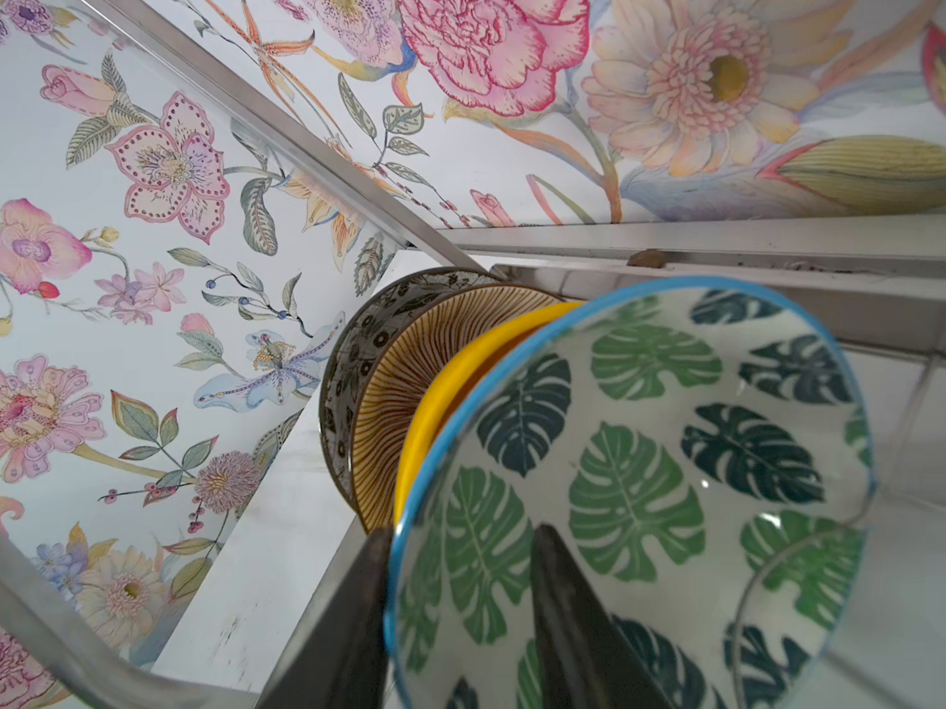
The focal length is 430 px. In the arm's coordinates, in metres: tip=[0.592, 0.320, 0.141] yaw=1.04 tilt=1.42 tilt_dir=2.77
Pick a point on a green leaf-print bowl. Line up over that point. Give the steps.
Green leaf-print bowl: pixel (745, 445)
Where the gripper would land: (461, 554)
Offset right in the image ~ 0.052 m
Offset up in the image ~ 0.032 m
Image right, in the arm's axes = (cos(yaw), sin(yaw)) = (cos(1.04), sin(1.04)) = (0.506, 0.862)
Image up, in the arm's axes = (-sin(yaw), cos(yaw)) = (-0.862, 0.506)
Move = offset right * image right + offset up * image up = 0.052 * (0.506, 0.862) + 0.032 * (-0.862, 0.506) = (-0.001, 0.061) m
Goal = tip + move = (0.592, 0.320) + (-0.001, 0.061) = (0.591, 0.381) m
Length of the move = sqrt((-0.001)**2 + 0.061**2) = 0.061 m
Lined up before the move (within 0.02 m)? 0.061 >= 0.02, so no
